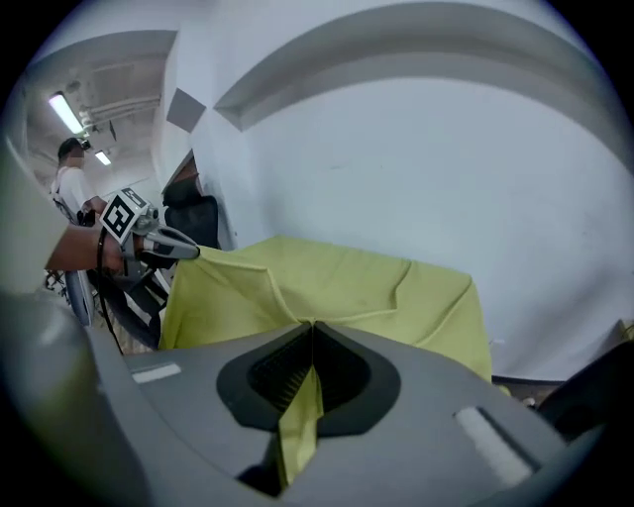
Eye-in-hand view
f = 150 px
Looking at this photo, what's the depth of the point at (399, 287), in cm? 36.4 cm
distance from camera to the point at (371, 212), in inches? 21.0 in
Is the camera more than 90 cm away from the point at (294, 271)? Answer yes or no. no
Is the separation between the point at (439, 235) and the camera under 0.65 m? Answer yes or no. yes
